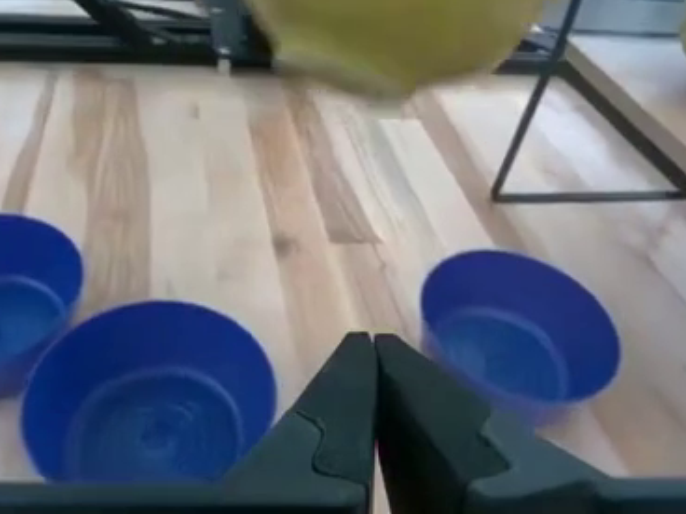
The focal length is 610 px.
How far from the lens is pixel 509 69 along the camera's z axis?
71.1cm

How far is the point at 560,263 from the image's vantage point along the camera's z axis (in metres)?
0.47

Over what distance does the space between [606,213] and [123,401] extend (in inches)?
16.58

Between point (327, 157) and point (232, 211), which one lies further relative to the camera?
point (327, 157)

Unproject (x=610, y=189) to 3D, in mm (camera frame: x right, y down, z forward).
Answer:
(244, -62, 562)

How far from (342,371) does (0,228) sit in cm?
33.6

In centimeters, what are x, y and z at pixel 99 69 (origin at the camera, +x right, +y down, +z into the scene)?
(-24.1, -18.5, 58.3)

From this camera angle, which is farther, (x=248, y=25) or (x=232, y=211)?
(x=248, y=25)

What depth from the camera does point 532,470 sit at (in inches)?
2.41

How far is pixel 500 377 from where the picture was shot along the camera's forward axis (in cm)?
37.6

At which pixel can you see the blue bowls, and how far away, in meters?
(517,330), 0.405 meters

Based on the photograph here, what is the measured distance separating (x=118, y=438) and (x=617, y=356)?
27.3cm

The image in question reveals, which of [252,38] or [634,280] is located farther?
[252,38]

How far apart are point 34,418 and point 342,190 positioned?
0.971 ft

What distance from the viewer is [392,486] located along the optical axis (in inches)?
3.58

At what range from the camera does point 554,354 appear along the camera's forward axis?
39.3 centimetres

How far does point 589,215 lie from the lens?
0.53 metres

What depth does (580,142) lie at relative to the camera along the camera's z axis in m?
0.62
